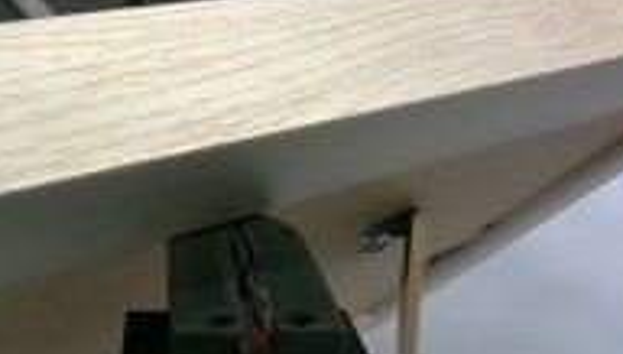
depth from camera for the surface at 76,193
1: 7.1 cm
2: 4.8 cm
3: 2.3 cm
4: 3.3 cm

1

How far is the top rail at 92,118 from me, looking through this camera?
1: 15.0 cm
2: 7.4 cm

2

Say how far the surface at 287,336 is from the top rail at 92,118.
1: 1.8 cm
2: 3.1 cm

2

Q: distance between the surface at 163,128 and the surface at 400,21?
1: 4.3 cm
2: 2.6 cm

1

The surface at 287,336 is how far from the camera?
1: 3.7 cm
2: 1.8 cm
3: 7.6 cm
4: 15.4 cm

3

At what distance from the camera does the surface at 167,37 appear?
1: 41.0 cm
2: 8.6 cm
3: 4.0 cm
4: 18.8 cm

2

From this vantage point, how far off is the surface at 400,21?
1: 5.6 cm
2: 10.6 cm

2

